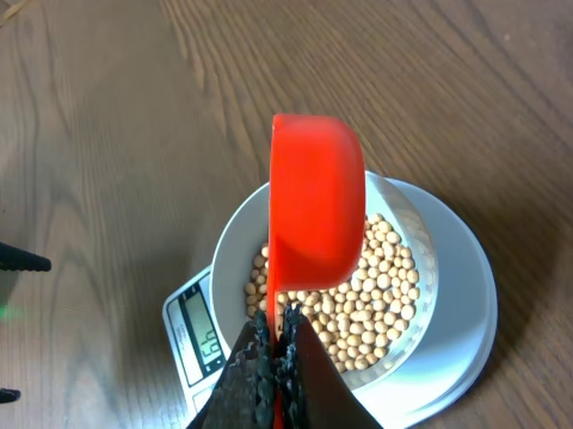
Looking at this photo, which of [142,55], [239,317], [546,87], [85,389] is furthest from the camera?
[142,55]

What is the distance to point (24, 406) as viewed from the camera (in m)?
0.351

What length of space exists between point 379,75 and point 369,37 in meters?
0.044

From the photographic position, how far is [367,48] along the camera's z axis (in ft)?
1.121

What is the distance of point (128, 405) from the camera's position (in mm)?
307

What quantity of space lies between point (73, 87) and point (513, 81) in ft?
1.711

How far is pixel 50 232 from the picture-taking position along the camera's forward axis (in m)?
0.426

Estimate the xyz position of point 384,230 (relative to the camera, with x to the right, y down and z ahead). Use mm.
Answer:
(55, 9, 222)

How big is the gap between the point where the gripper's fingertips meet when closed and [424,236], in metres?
0.115

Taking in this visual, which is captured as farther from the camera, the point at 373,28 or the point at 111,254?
the point at 111,254

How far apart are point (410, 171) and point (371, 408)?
0.529ft

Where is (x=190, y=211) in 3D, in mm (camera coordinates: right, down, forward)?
(-89, -3, 354)

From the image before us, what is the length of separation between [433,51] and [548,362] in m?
0.234

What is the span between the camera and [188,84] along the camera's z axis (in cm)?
42.2

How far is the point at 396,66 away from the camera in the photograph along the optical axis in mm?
323

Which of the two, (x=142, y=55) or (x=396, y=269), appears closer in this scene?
(x=396, y=269)

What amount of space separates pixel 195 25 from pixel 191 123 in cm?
14.5

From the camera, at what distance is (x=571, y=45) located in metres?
0.273

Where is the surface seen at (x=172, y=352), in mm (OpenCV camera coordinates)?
(-92, 111, 308)

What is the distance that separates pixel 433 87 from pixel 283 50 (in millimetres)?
155

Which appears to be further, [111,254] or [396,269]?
[111,254]

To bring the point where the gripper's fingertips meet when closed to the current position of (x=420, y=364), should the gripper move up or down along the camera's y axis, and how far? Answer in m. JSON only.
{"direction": "down", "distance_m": 0.043}

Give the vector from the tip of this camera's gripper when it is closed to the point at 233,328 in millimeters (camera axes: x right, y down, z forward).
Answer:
(-24, 29, 118)

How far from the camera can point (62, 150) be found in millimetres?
475

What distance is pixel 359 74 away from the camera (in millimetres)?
335

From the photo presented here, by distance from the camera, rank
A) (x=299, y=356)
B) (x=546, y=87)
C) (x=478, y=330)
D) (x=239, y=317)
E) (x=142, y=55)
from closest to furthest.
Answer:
(x=299, y=356)
(x=478, y=330)
(x=239, y=317)
(x=546, y=87)
(x=142, y=55)

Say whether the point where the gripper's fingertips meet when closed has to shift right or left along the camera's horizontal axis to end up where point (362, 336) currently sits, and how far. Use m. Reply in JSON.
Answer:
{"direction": "right", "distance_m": 0.046}
